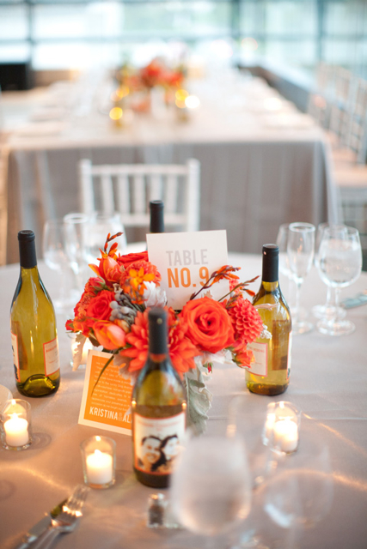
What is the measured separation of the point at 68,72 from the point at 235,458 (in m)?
10.9

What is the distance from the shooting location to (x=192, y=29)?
9.85 metres

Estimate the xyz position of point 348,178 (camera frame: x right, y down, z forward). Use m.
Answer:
(1.07, -0.62, 3.45)

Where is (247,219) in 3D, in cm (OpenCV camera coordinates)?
(37, -32, 310)

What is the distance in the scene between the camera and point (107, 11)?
32.2 feet

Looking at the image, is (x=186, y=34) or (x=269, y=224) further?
(x=186, y=34)

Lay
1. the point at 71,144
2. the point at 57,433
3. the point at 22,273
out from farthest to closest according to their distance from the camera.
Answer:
the point at 71,144 > the point at 22,273 > the point at 57,433

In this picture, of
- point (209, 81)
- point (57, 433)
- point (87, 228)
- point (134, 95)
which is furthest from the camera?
point (209, 81)

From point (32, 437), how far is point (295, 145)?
2.53 meters

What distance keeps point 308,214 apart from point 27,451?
8.22 ft

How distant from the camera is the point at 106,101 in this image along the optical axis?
4125 millimetres

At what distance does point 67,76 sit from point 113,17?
4.63ft

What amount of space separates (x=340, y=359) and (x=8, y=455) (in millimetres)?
651

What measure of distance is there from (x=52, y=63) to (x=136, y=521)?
1102 cm

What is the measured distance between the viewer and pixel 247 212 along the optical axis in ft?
10.1

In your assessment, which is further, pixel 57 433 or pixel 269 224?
pixel 269 224

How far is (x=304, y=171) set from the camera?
9.94ft

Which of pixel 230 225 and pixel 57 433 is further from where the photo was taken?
pixel 230 225

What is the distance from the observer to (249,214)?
10.1ft

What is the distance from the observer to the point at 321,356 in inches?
42.9

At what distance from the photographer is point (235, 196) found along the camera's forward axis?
3.09 meters

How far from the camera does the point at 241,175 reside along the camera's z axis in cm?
306

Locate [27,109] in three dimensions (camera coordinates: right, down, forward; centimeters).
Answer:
(-276, -293, 947)
